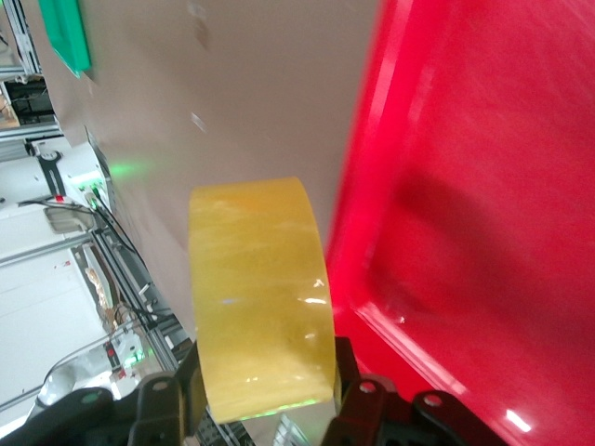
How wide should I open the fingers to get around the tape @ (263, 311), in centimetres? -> That'd be about 4.5cm.
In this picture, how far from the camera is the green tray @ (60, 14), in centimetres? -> That's 79.2cm.
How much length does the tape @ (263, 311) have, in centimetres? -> It's 8.8cm long.
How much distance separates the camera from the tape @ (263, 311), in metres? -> Looks like 0.119m.
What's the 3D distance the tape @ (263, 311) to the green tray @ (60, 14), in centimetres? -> Roughly 98.3cm.
